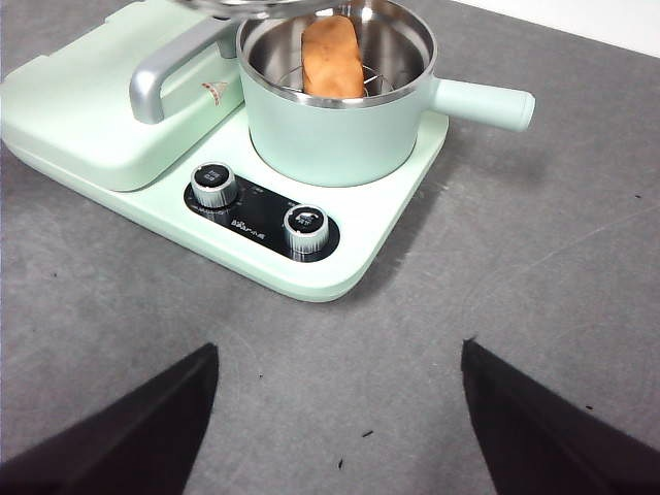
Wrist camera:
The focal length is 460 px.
The distance separating the small steamer at (340, 124) and the orange-brown potato at (330, 57) is roughly 6 centimeters.
As for the orange-brown potato at (330, 57) and the spot at (560, 57), the farther away is the spot at (560, 57).
In this image, the depth of the small steamer at (340, 124) is roughly 34 centimeters.
Seen from the camera, the spot at (463, 73) lies at a depth of 59 centimeters.
The distance of the spot at (560, 57) from the spot at (587, 252) is about 33 centimeters.
The z-distance from the camera to the spot at (587, 252) is 43 centimeters.
